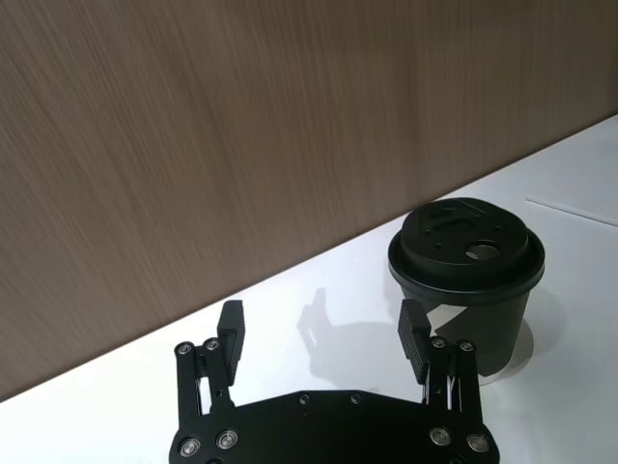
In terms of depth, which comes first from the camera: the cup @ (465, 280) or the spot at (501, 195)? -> It's the cup @ (465, 280).
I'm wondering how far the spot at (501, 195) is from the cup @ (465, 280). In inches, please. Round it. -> ~12 inches
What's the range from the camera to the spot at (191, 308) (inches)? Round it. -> Looks like 15 inches.
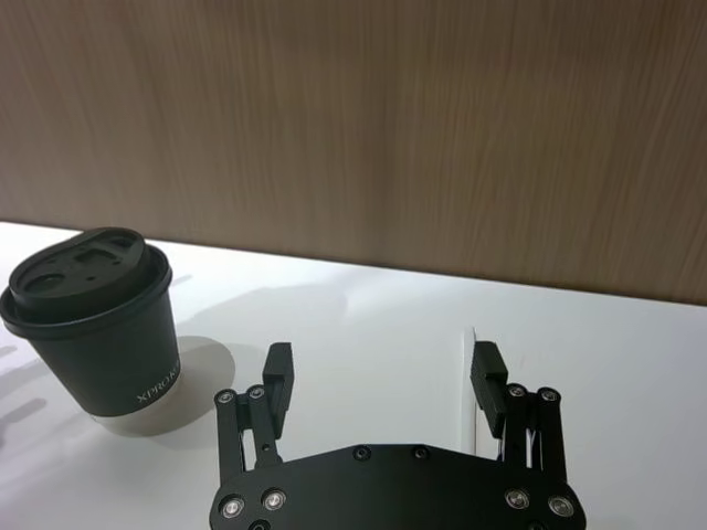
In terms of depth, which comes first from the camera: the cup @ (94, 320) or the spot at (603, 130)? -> It's the cup @ (94, 320).
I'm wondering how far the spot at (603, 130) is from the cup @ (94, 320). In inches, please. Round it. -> ~14 inches
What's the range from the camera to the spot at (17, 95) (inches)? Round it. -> Looks like 17 inches.
